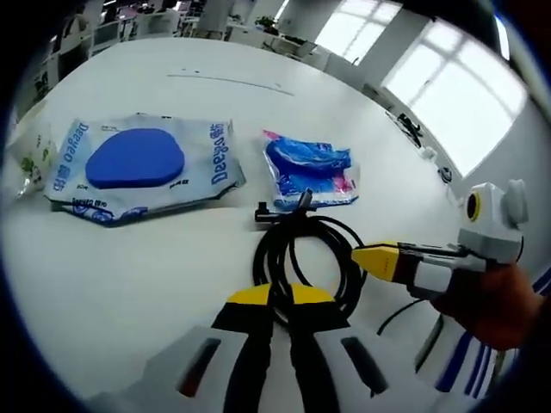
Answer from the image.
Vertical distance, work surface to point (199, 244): 0.0 centimeters
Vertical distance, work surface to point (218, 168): 1.7 centimeters
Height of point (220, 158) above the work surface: 2.1 centimeters
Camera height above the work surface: 14.1 centimeters
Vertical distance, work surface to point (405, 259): 7.0 centimeters
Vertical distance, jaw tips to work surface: 2.0 centimeters
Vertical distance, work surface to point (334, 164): 2.3 centimeters
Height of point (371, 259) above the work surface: 4.2 centimeters
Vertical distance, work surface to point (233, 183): 2.2 centimeters
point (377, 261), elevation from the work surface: 4.7 centimeters
